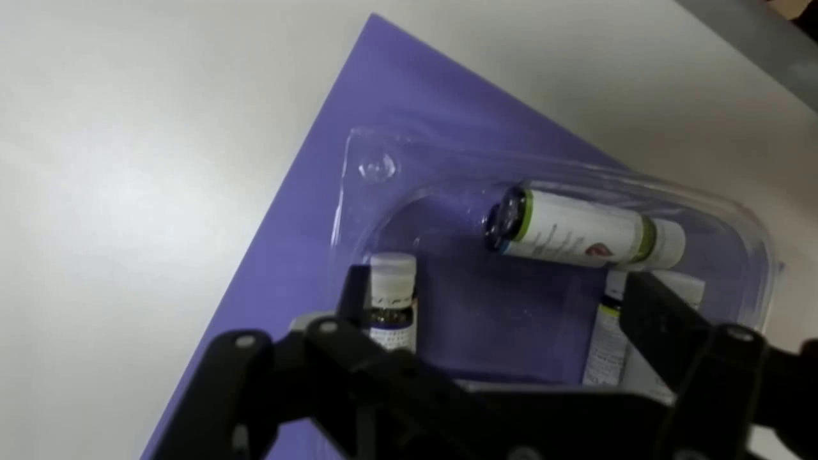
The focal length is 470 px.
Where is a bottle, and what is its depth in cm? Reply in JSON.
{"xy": [552, 227], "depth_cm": 19.9}
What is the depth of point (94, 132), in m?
0.212
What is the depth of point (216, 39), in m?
0.212
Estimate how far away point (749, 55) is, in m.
0.245
